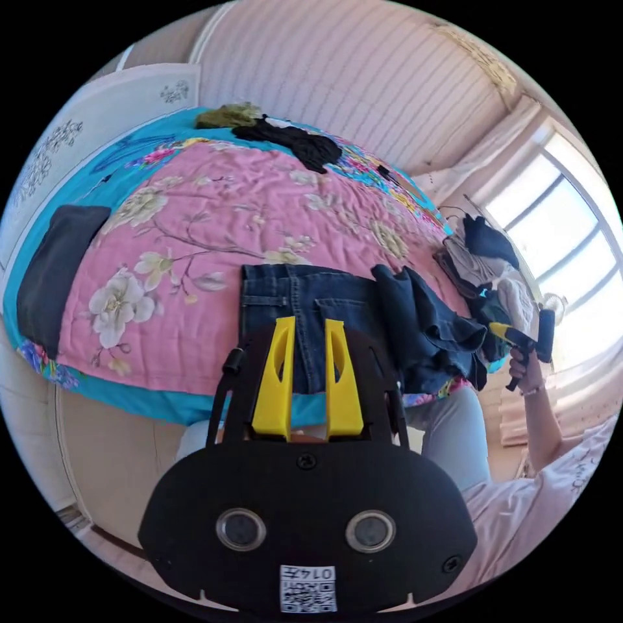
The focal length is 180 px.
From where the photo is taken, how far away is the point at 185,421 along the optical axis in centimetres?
26.0

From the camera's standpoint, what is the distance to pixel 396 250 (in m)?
0.644

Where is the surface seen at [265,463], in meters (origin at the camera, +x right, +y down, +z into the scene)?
(-0.015, 0.045, 0.045)

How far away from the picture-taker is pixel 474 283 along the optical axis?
66.9cm

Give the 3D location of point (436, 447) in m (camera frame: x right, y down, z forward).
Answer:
(0.370, 0.391, 0.392)

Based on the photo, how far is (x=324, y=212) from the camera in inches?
22.00

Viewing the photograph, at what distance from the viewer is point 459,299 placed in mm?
734

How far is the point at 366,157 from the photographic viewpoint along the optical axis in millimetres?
1301

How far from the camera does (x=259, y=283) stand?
1.096 feet

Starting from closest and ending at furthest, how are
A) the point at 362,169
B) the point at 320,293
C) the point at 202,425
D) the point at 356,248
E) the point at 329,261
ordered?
the point at 202,425 < the point at 320,293 < the point at 329,261 < the point at 356,248 < the point at 362,169

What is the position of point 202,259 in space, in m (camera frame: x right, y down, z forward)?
(-0.222, -0.116, 0.313)

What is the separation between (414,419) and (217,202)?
99.2 centimetres

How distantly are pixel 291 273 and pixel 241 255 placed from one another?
0.373ft

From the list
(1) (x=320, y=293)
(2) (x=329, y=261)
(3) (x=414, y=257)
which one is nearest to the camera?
(1) (x=320, y=293)

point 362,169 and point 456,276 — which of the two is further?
point 362,169

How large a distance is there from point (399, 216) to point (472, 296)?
0.558m

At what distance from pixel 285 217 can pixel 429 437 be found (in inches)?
31.70

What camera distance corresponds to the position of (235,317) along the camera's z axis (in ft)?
1.008

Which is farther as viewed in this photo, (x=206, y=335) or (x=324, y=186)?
(x=324, y=186)

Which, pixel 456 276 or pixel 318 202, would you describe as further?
pixel 456 276

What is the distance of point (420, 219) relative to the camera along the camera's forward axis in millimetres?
1039

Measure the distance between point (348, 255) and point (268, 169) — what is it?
46.8 cm

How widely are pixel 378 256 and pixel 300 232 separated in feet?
0.915
